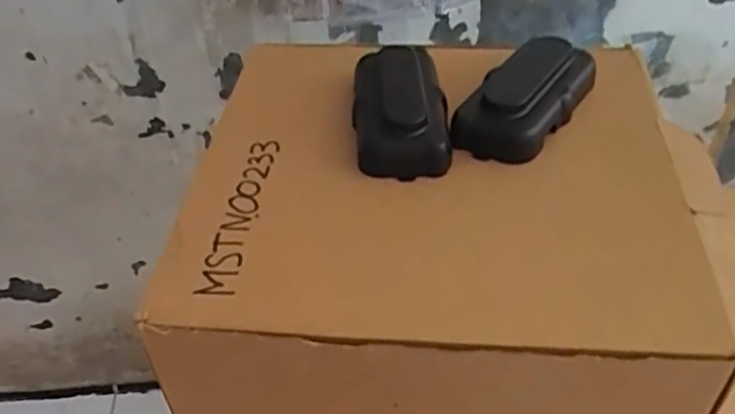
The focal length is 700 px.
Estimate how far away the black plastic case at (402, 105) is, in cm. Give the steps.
Endpoints: (401, 45), (401, 180)
Physical size ≈ 7.8 cm
Apparent size = 180 - 45 = 135 px
Depth = focal length × physical size / apparent size = 700 × 7.8 / 135 = 40.4 cm
